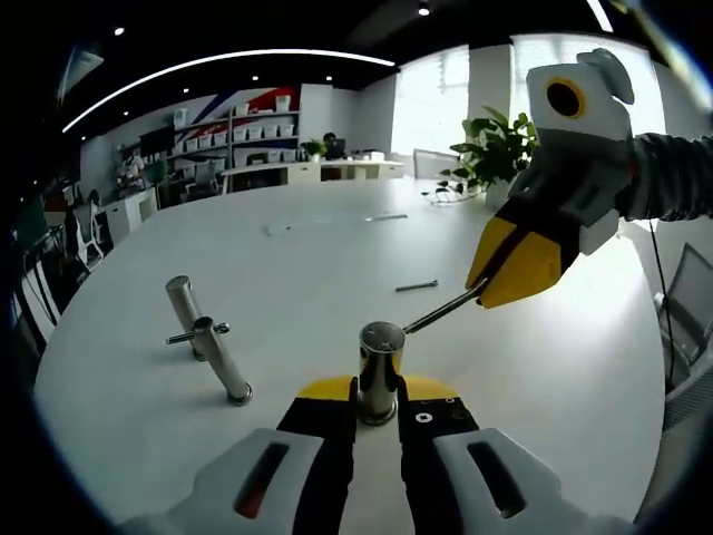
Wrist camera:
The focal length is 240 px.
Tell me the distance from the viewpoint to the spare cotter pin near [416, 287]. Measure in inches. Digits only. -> 10.0
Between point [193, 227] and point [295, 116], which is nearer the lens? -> point [193, 227]
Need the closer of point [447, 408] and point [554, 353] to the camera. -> point [447, 408]
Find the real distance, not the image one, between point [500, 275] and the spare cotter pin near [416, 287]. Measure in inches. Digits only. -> 6.0
